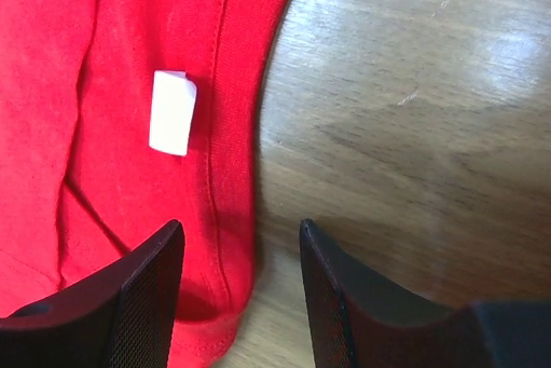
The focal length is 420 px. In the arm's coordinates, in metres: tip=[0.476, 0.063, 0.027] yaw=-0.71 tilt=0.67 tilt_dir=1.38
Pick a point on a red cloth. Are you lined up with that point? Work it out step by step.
Red cloth: pixel (45, 19)
Spot straight below the gripper: (247, 221)
Offset right in the picture ~ -0.080 m
Offset up in the picture ~ 0.072 m
Picture right, in the arm's axes = (cos(yaw), sin(yaw)) = (cos(-0.71), sin(-0.71)) = (0.758, -0.652)
Picture up, in the arm's axes = (-sin(yaw), cos(yaw)) = (0.652, 0.758)
Move = offset right * picture right + offset up * picture up = -0.080 * (0.758, -0.652) + 0.072 * (0.652, 0.758) = (-0.014, 0.107) m
Target = tip + move = (0.476, 0.063) + (-0.014, 0.107) = (0.462, 0.170) m
Distance to move = sqrt((-0.014)**2 + 0.107**2) = 0.108 m
Lined up (within 0.02 m)? 0.108 >= 0.02, so no
